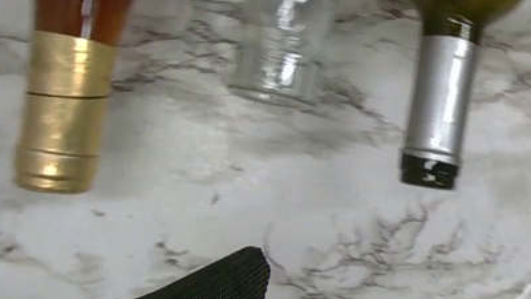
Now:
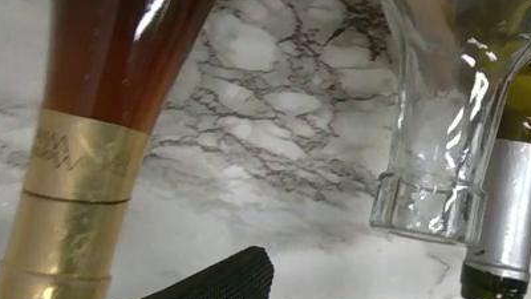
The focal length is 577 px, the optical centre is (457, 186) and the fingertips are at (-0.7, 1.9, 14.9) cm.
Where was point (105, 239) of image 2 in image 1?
[86, 126]
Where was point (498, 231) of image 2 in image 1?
[425, 119]
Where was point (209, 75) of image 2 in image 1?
[200, 9]
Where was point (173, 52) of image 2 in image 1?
out of view
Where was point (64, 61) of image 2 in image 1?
out of view
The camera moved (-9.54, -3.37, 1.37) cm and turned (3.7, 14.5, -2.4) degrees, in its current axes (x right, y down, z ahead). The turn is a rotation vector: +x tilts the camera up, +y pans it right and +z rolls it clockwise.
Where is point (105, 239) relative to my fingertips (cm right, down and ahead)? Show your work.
In image 1: (86, 126)
Lens distortion: small
With the camera's turn undone = (86, 126) rotated by (-3.7, -14.5, 2.4) degrees = (-160, 131)
Shift in x = -160 - 105 = -265 px
Pixels from centre = -160 - 457 = -617 px
Depth = (focal length * move right - pixels from centre * move ahead) / shift = (577 * (-9.54) - (-617) * 1.37) / (-265) = (-5504.58 - (-845.29)) / (-265) = -4659.29 / (-265) = 17.6 cm
Right of the camera ~ -10.9 cm
Down from the camera ~ 1.7 cm
Offset = (right, down, depth) - fingertips = (-10.9, 1.7, 17.6) - (-0.7, 1.9, 14.9) = (-10.2, -0.2, 2.7) cm
If I closed now, would that point be between the fingertips? no
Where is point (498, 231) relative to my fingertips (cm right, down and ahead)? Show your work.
In image 1: (425, 119)
Lens distortion: small
With the camera's turn undone = (425, 119) rotated by (-3.7, -14.5, 2.4) degrees = (276, 150)
Shift in x = 276 - 498 = -222 px
Pixels from centre = 276 - 457 = -181 px
Depth = (focal length * move right - pixels from centre * move ahead) / shift = (577 * (-9.54) - (-181) * 1.37) / (-222) = (-5504.58 - (-247.97)) / (-222) = -5256.61 / (-222) = 23.7 cm
Right of the camera = (x - centre x) * depth / focal length = (498 - 457) * 23.7 / 577 = 1.7 cm
Down from the camera = (y - centre y) * depth / focal length = (231 - 186) * 23.7 / 577 = 1.8 cm
Offset = (right, down, depth) - fingertips = (1.7, 1.8, 23.7) - (-0.7, 1.9, 14.9) = (2.4, -0.1, 8.8) cm
If I closed now, would that point be between the fingertips? no
